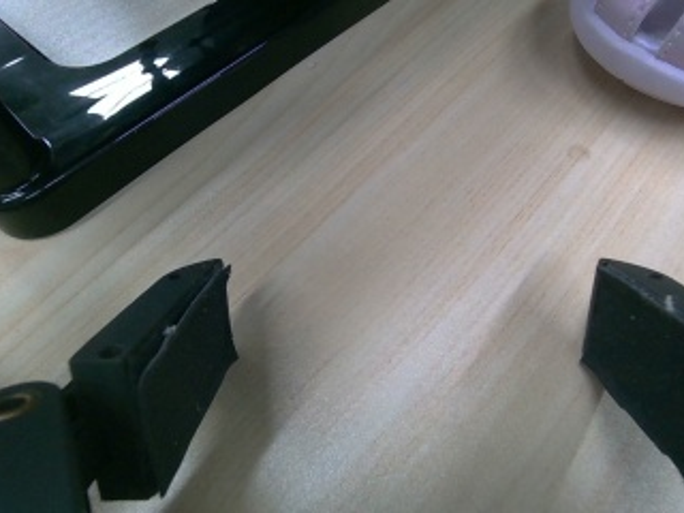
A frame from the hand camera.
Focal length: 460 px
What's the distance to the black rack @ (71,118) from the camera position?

Around 0.120 meters

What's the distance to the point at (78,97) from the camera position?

Around 0.124 meters

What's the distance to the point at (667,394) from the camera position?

Around 0.069 meters

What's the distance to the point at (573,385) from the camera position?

Around 0.097 meters

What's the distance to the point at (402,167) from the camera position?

Around 0.127 meters

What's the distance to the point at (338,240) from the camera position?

Around 0.116 meters

